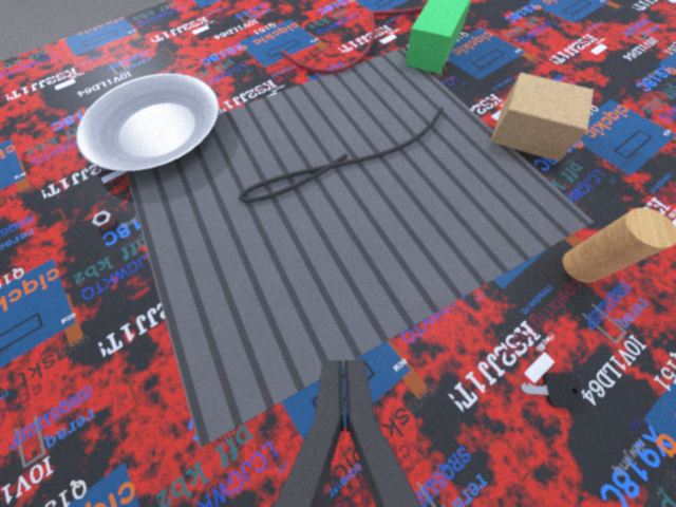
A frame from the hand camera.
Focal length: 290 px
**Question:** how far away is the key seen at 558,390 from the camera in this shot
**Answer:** 22.3 cm

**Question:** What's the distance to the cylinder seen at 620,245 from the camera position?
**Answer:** 21.6 cm

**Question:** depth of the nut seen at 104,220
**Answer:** 30.6 cm

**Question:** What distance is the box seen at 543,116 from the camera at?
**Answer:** 29.3 cm

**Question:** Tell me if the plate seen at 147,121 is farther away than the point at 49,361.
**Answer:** Yep

